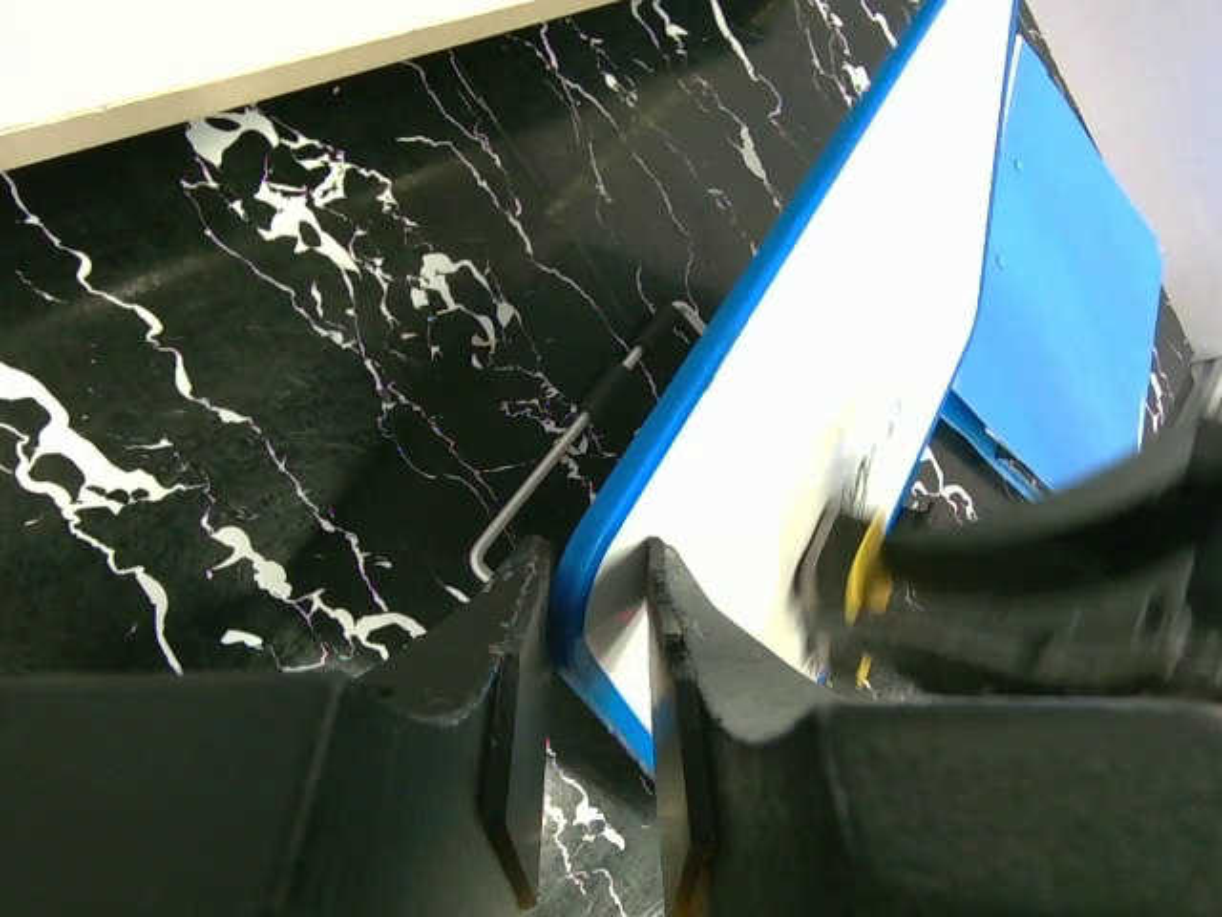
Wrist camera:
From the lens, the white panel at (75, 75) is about 17 centimeters away.
